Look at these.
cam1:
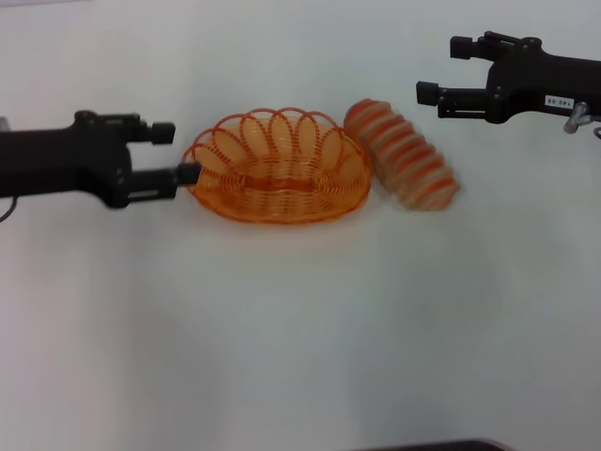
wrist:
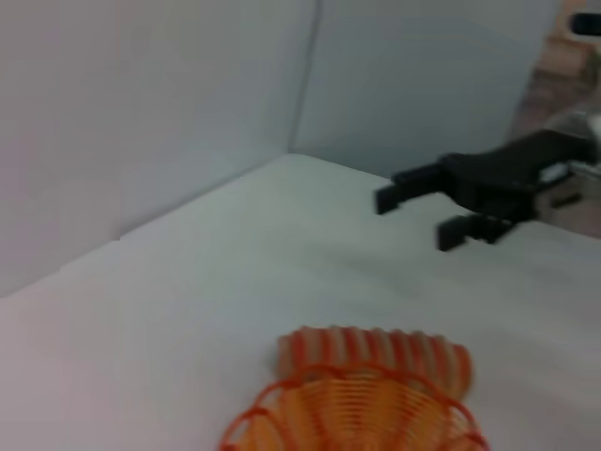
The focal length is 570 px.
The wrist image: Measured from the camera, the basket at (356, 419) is 352 mm away.
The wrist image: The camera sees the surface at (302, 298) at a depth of 497 mm.
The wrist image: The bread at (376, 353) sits 389 mm from the camera.
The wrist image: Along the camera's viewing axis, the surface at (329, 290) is 516 mm out.
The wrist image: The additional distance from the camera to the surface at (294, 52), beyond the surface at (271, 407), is 431 mm.
